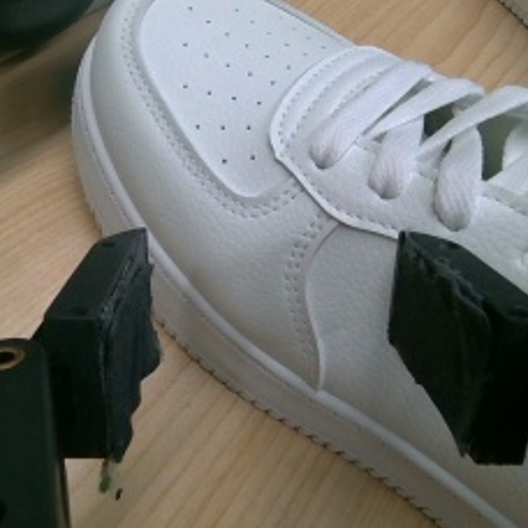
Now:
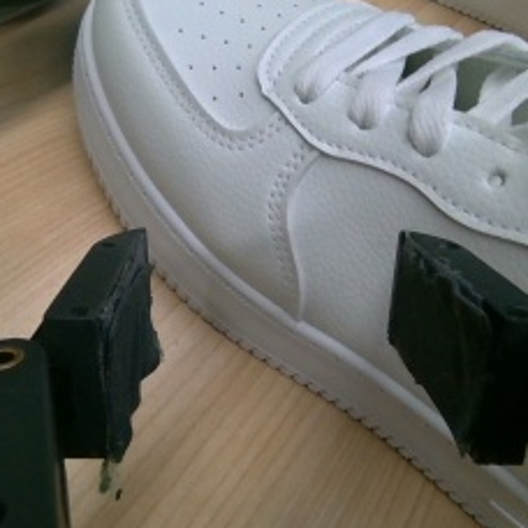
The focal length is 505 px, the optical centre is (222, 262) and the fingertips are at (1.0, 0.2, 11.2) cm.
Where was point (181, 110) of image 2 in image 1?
[189, 173]
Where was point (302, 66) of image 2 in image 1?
[316, 127]
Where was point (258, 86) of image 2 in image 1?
[270, 149]
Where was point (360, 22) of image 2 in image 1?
[375, 73]
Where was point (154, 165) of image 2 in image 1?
[160, 227]
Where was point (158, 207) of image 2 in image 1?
[166, 270]
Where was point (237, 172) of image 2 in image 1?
[251, 241]
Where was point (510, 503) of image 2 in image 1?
out of view
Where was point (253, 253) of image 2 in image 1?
[270, 324]
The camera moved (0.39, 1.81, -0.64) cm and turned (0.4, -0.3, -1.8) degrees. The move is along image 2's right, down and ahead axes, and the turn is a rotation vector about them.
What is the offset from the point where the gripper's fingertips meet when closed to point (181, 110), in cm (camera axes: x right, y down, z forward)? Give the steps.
Match in image 1: (189, 173)
Lens distortion: small
Without the rotation = (189, 173) rotated by (-0.4, 0.3, 1.8) degrees = (194, 176)
Parallax in y = 176 - 110 = 66 px
Pixels from centre = 176 - 262 = -86 px
Depth = (focal length × move down - pixels from centre × move ahead) / parallax = (505 × 1.81 - (-86) × (-0.64)) / 66 = (914.05 - 55.04) / 66 = 859.01 / 66 = 13.0 cm
Right of the camera = (x - centre x) × depth / focal length = (181 - 222) × 13.0 / 505 = -1.1 cm
Down from the camera = (y - centre y) × depth / focal length = (110 - 262) × 13.0 / 505 = -3.9 cm
Offset = (right, down, depth) - fingertips = (-1.1, -3.9, 13.0) - (1.0, 0.2, 11.2) = (-2.1, -4.1, 1.8) cm
Would closing now pinch that exact spot? no
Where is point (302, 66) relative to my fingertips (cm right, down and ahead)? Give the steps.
Match in image 1: (316, 127)
Lens distortion: small
Without the rotation = (316, 127) rotated by (-0.4, 0.3, 1.8) degrees = (323, 134)
Parallax in y = 134 - 66 = 68 px
Pixels from centre = 134 - 262 = -128 px
Depth = (focal length × move down - pixels from centre × move ahead) / parallax = (505 × 1.81 - (-128) × (-0.64)) / 68 = (914.05 - 81.92) / 68 = 832.13 / 68 = 12.2 cm
Right of the camera = (x - centre x) × depth / focal length = (302 - 222) × 12.2 / 505 = 1.9 cm
Down from the camera = (y - centre y) × depth / focal length = (66 - 262) × 12.2 / 505 = -4.7 cm
Offset = (right, down, depth) - fingertips = (1.9, -4.7, 12.2) - (1.0, 0.2, 11.2) = (0.9, -4.9, 1.0) cm
Would closing now pinch that exact spot? no
